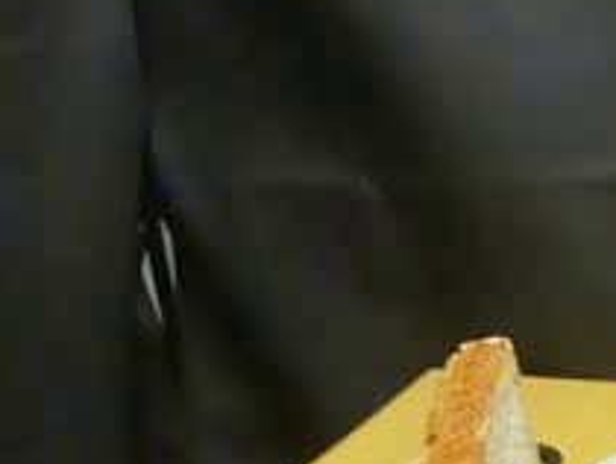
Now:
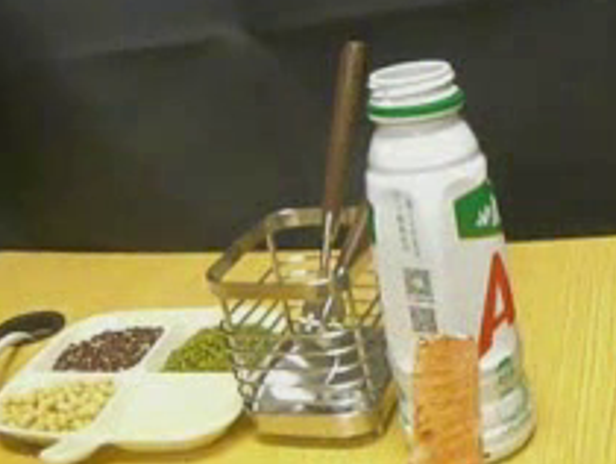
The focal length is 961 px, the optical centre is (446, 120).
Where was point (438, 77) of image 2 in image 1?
out of view
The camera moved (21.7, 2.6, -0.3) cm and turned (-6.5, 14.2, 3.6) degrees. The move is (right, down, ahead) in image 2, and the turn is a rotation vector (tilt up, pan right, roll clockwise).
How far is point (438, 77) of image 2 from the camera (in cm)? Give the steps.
In image 1: out of view, so can't triangulate
Depth ≈ 40.2 cm
